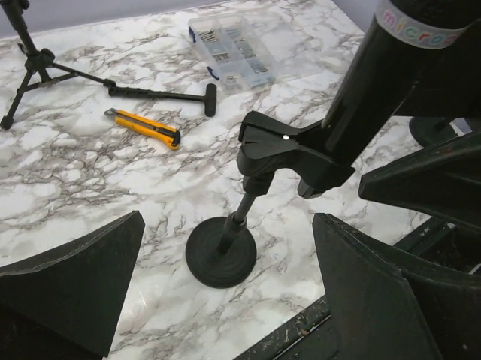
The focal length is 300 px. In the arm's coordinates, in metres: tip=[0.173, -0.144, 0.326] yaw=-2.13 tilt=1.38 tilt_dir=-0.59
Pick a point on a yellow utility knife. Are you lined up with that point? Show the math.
Yellow utility knife: pixel (142, 127)
Spot straight below the gripper: (195, 301)
Error right in the picture ≈ -0.116 m
Error up in the picture ≈ 0.282 m
Picture right, in the arm's axes = (cos(yaw), sin(yaw)) = (cos(-2.13), sin(-2.13)) = (-0.531, -0.848)
Picture up, in the arm's axes = (-sin(yaw), cos(yaw)) = (0.848, -0.531)
Move = error right × picture right + error up × picture up = -0.116 × (-0.531, -0.848) + 0.282 × (0.848, -0.531) = (0.301, -0.051) m
Goal = tip + move = (0.173, -0.144) + (0.301, -0.051) = (0.474, -0.195) m
Distance to move = √(0.301² + (-0.051)²) = 0.305 m
Lined up (within 0.02 m)? 0.305 ≥ 0.02, so no
